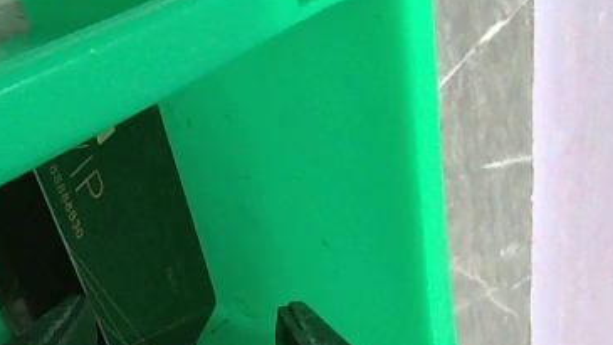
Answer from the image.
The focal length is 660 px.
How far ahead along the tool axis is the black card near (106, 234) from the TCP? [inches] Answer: About 0.8 inches.
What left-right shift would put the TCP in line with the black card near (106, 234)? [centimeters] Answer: Should be 2.3 centimeters left.
